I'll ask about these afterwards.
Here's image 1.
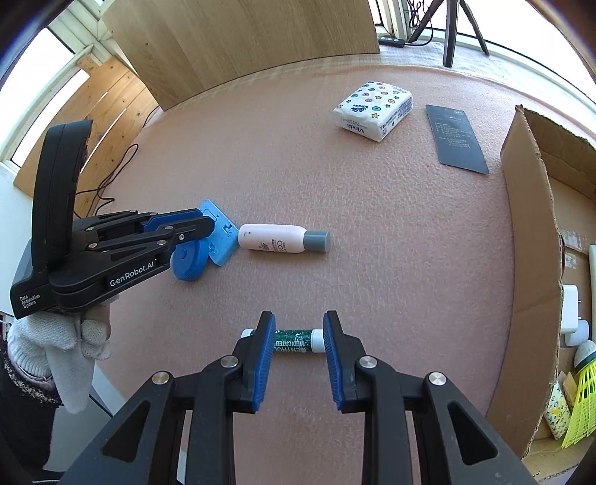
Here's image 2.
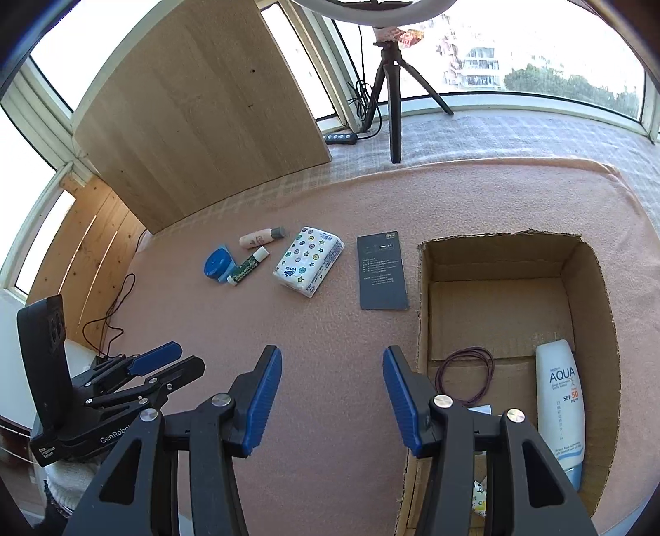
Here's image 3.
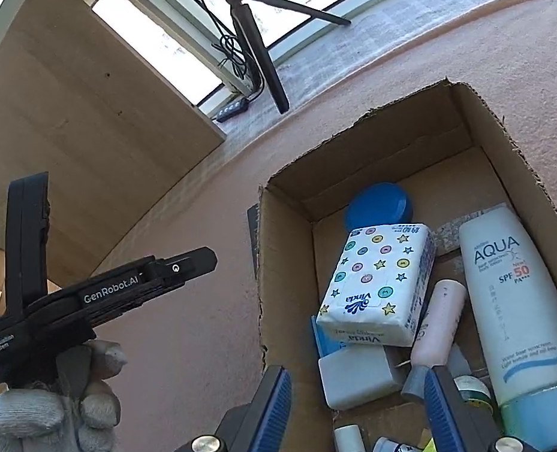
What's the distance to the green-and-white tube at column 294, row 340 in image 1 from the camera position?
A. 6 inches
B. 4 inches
A.
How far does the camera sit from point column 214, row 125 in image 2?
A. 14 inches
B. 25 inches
A.
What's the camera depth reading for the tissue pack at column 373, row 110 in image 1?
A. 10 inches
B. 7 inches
B.
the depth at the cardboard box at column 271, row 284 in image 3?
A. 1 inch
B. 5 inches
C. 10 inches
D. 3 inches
C.
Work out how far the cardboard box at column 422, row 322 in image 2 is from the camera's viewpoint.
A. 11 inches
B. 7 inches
B.
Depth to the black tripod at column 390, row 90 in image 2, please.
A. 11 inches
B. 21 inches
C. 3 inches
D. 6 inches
A.
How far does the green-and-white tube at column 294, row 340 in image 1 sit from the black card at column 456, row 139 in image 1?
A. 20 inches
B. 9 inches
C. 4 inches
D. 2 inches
B.
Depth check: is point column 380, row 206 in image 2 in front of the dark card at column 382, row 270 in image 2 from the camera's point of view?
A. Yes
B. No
B.
